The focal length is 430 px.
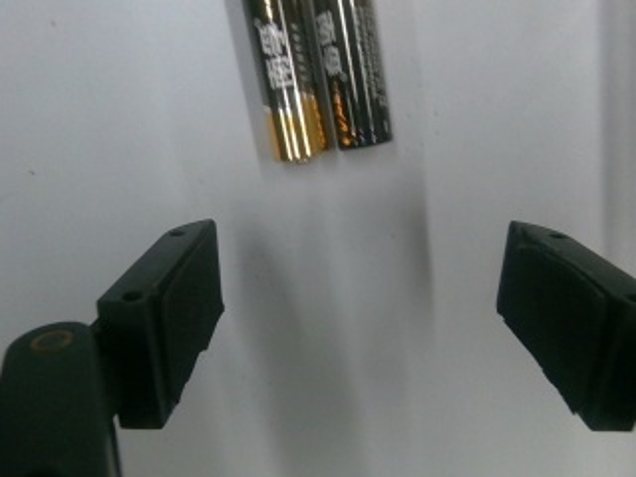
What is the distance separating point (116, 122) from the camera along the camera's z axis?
0.112 meters

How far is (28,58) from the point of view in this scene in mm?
107

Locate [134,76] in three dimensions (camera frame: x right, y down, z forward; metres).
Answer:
(-0.046, -0.041, 0.109)

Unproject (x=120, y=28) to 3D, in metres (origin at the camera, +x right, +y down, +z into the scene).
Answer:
(-0.049, -0.052, 0.107)

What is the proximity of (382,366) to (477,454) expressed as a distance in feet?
0.157

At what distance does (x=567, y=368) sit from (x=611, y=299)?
0.054 feet

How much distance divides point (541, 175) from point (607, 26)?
0.043 metres

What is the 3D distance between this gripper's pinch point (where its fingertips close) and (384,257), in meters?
0.015

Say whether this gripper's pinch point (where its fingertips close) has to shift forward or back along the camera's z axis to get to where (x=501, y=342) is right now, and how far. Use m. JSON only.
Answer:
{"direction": "forward", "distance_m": 0.022}

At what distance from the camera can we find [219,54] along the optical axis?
4.32 inches

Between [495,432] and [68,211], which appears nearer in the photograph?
[68,211]

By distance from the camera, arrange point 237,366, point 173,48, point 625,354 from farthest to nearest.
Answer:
1. point 237,366
2. point 173,48
3. point 625,354

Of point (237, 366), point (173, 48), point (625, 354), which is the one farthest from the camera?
point (237, 366)

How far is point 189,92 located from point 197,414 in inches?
3.69

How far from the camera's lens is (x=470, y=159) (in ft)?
0.393

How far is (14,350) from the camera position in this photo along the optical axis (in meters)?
0.062

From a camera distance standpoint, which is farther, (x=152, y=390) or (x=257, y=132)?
(x=257, y=132)

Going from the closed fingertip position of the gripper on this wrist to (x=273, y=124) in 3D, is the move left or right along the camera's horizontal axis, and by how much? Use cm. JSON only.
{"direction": "left", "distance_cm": 2.1}

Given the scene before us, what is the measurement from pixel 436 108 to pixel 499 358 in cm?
8.0

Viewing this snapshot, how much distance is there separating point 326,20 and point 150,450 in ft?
0.434

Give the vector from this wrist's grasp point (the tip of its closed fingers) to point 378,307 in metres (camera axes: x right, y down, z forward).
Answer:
(0.007, 0.014, 0.016)

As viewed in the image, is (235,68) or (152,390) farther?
(235,68)

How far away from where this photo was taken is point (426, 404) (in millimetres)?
137

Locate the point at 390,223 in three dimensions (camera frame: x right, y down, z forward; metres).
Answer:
(0.021, -0.004, 0.122)

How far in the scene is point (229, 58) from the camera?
11.0 cm

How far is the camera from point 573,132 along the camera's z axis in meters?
0.120

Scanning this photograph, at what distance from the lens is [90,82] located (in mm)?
109
